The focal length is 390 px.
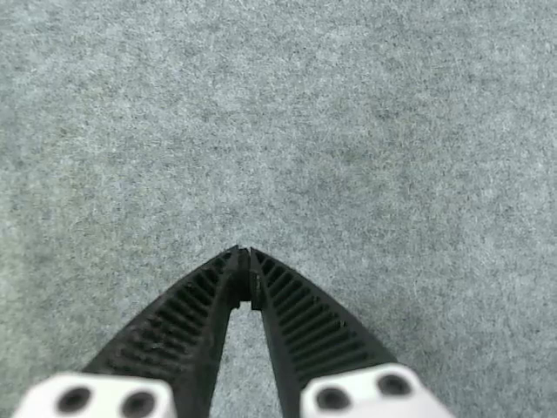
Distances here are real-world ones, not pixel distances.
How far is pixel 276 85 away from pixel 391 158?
7.2cm

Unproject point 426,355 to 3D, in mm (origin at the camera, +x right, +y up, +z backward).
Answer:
(76, -75, -198)

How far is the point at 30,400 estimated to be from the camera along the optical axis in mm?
71

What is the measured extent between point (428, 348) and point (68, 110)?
8.52 inches

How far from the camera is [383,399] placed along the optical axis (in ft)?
0.24

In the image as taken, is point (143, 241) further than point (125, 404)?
Yes

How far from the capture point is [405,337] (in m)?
0.20

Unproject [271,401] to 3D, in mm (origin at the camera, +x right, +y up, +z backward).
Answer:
(-1, -93, -187)

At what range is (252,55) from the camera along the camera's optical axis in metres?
0.21

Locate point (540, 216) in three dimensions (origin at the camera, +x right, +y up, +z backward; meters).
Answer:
(0.143, -0.007, -0.212)

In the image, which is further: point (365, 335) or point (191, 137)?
point (191, 137)

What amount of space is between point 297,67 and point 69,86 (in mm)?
118

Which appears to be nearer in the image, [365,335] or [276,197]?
[365,335]

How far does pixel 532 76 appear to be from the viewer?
0.738ft

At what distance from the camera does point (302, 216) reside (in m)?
0.20

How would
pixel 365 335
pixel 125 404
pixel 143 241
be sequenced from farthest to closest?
pixel 143 241
pixel 365 335
pixel 125 404

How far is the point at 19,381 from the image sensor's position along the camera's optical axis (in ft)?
0.59

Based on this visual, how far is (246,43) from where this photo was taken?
0.697ft

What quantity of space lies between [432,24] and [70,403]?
241mm

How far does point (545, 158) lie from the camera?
0.22 m

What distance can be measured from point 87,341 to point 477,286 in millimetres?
194

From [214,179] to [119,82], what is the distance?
70 mm

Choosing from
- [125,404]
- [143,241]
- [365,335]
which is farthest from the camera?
[143,241]
